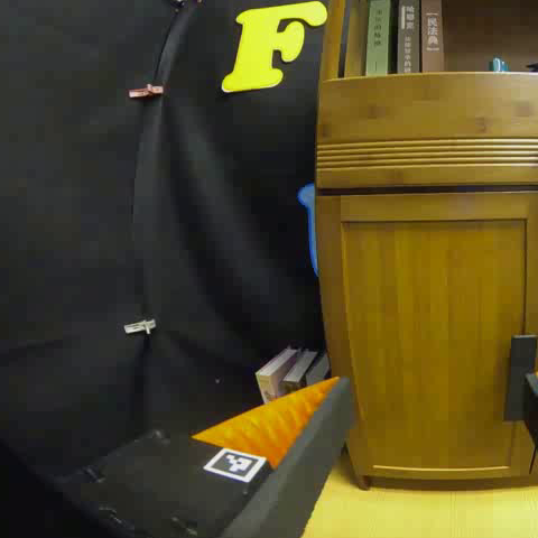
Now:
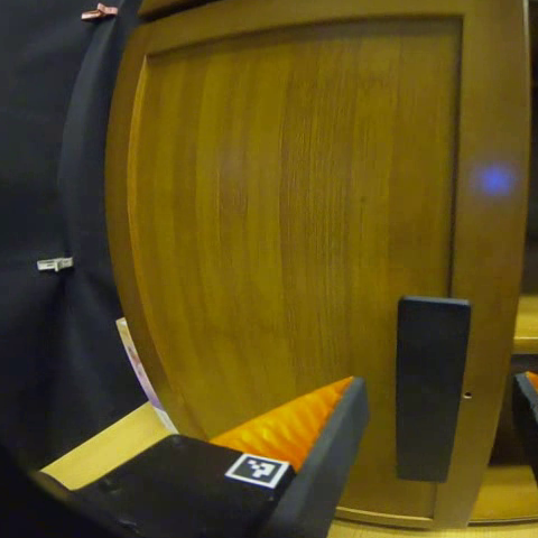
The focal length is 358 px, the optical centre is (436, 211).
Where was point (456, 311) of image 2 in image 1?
[533, 342]
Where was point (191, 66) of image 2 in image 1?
[380, 234]
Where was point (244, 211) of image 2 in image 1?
[430, 310]
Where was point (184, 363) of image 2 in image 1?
[374, 390]
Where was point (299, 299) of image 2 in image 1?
[458, 345]
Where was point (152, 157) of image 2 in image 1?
[361, 284]
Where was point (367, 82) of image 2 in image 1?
[487, 253]
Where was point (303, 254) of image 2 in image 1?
[461, 326]
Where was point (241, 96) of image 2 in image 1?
[422, 257]
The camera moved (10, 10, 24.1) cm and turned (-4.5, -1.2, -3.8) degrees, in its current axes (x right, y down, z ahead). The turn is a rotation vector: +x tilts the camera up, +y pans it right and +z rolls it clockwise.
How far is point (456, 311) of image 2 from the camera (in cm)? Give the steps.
Match in image 1: (533, 342)
Lens distortion: too large to triangulate
Depth by eye ≈ 14.6 cm
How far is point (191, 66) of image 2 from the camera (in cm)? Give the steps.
Match in image 1: (380, 234)
Lens distortion: too large to triangulate
Depth by eye ≈ 17.0 cm
